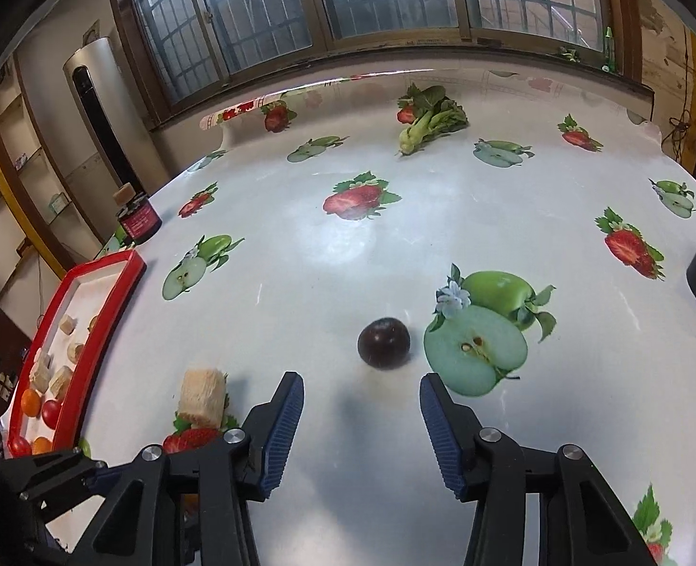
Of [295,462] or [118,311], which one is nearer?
[295,462]

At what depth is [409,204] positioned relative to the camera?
9.90 inches

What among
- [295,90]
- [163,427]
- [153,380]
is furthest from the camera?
[295,90]

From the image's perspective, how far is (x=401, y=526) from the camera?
0.10 meters

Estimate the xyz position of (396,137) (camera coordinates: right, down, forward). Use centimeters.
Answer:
(6.7, -20.7, 37.7)

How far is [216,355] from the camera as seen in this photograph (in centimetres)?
18.5

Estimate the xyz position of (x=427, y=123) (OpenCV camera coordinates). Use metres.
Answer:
(0.100, -0.208, 0.332)

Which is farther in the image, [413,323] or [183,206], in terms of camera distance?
[183,206]

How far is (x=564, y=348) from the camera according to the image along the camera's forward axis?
0.13 meters

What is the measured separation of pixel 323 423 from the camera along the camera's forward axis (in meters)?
0.14

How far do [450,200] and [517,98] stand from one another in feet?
0.95

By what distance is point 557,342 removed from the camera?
0.446 ft

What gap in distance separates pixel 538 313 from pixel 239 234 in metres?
0.27

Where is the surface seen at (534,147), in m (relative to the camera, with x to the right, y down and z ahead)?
(0.240, -0.183, 0.298)

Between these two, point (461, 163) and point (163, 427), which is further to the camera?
point (461, 163)

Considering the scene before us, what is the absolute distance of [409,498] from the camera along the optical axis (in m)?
0.10

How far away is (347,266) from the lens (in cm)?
21.5

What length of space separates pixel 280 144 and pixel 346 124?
0.12 meters

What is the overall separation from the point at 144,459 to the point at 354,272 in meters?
0.17

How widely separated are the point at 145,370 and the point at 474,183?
343 mm

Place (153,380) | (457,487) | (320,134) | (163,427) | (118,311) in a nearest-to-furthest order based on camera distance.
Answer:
(457,487) < (163,427) < (153,380) < (118,311) < (320,134)

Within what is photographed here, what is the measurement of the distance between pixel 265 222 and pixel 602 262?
0.31 meters

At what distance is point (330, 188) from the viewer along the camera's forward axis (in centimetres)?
30.5
